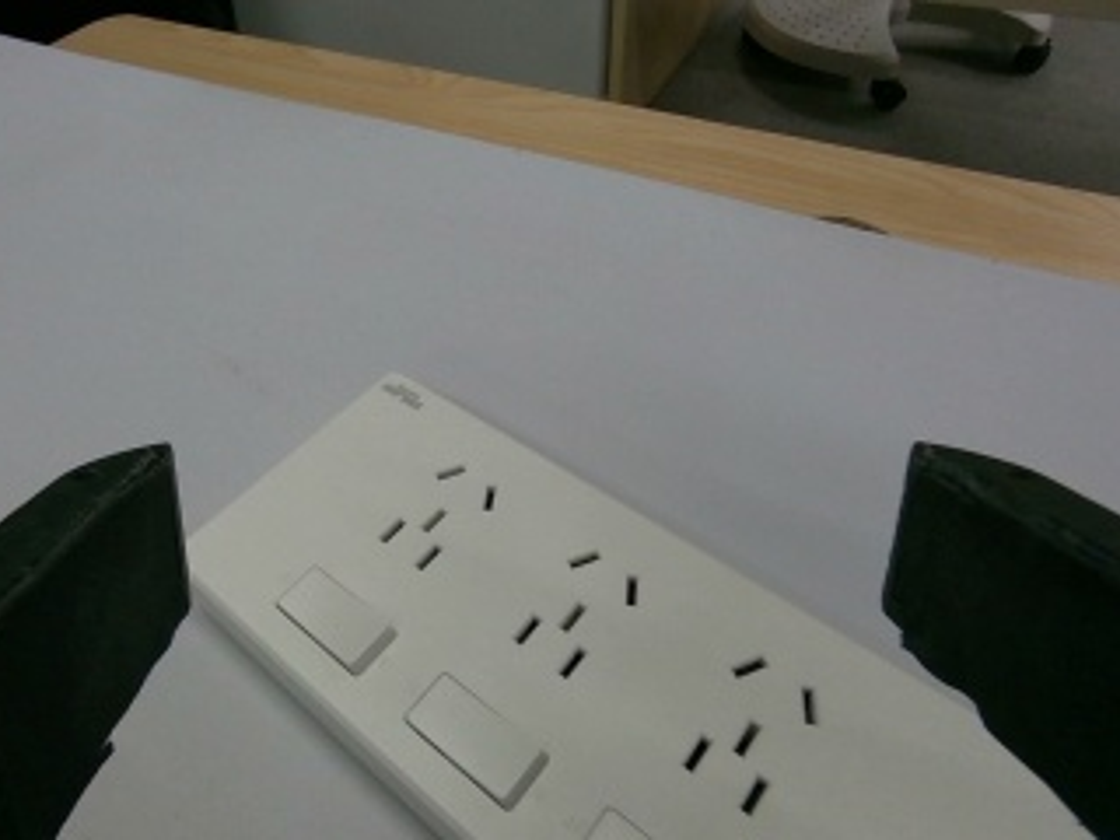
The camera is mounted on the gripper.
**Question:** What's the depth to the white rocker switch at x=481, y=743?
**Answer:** 15.8 centimeters

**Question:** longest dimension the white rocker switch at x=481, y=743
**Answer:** 2.8 centimeters

